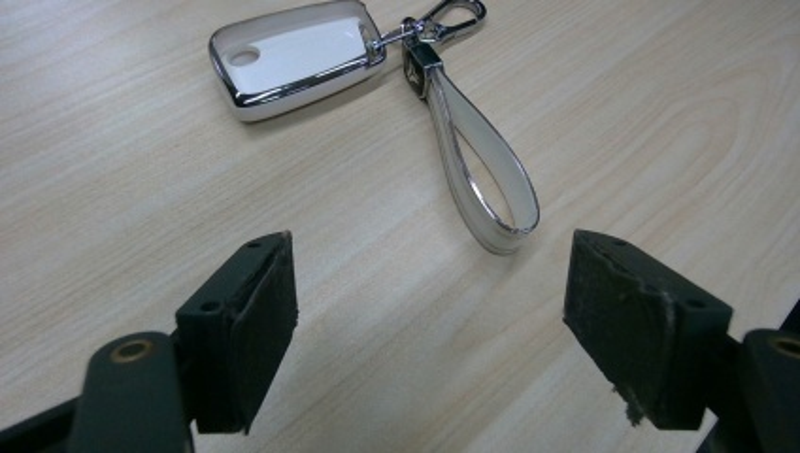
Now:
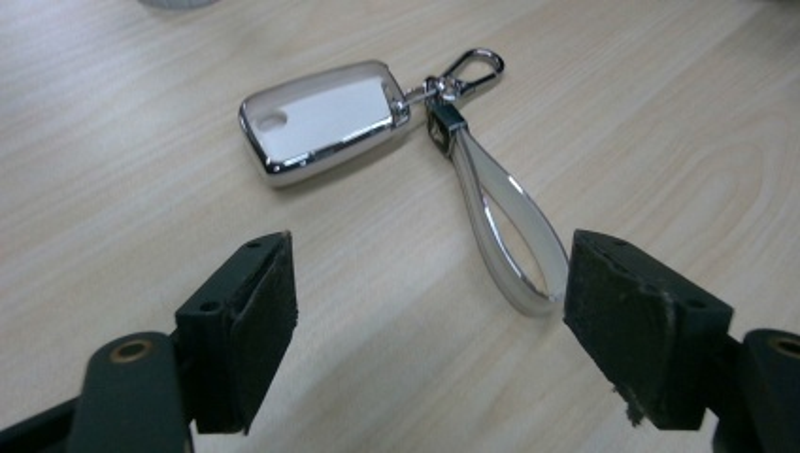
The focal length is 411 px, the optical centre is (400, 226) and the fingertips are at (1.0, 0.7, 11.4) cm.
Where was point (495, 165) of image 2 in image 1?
[471, 108]
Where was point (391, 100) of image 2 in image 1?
[367, 40]
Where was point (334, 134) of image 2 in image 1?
[308, 71]
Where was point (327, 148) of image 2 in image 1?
[300, 83]
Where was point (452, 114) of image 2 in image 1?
[429, 54]
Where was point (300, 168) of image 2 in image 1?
[272, 103]
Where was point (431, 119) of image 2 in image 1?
[407, 61]
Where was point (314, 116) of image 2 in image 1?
[287, 52]
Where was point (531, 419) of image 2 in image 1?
[492, 350]
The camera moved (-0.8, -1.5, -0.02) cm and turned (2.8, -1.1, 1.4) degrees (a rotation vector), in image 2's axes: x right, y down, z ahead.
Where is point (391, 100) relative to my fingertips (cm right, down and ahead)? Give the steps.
Match in image 1: (367, 40)
Lens distortion: small
Without the rotation = (367, 40) rotated by (-2.8, 1.1, -1.4) degrees = (371, 65)
Parallax in y = 65 - 100 = -35 px
Pixels from centre = 65 - 226 = -161 px
Depth = (focal length * move down - pixels from centre * move ahead) / parallax = (411 * (-1.5) - (-161) * (-0.02)) / (-35) = (-616.5 - 3.22) / (-35) = -619.72 / (-35) = 17.7 cm
Right of the camera = (x - centre x) * depth / focal length = (391 - 400) * 17.7 / 411 = -0.4 cm
Down from the camera = (y - centre y) * depth / focal length = (100 - 226) * 17.7 / 411 = -5.4 cm
Offset = (right, down, depth) - fingertips = (-0.4, -5.4, 17.7) - (1.0, 0.7, 11.4) = (-1.4, -6.1, 6.3) cm
Would the fingertips close on that exact spot? no
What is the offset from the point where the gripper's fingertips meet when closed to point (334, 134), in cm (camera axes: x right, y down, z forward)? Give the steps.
Match in image 1: (308, 71)
Lens distortion: small
Without the rotation = (308, 71) rotated by (-2.8, 1.1, -1.4) degrees = (314, 96)
Parallax in y = 96 - 134 = -38 px
Pixels from centre = 96 - 226 = -130 px
Depth = (focal length * move down - pixels from centre * move ahead) / parallax = (411 * (-1.5) - (-130) * (-0.02)) / (-38) = (-616.5 - 2.6) / (-38) = -619.1 / (-38) = 16.3 cm
Right of the camera = (x - centre x) * depth / focal length = (334 - 400) * 16.3 / 411 = -2.6 cm
Down from the camera = (y - centre y) * depth / focal length = (134 - 226) * 16.3 / 411 = -3.6 cm
Offset = (right, down, depth) - fingertips = (-2.6, -3.6, 16.3) - (1.0, 0.7, 11.4) = (-3.6, -4.3, 4.9) cm
Would the fingertips close on that exact spot? no
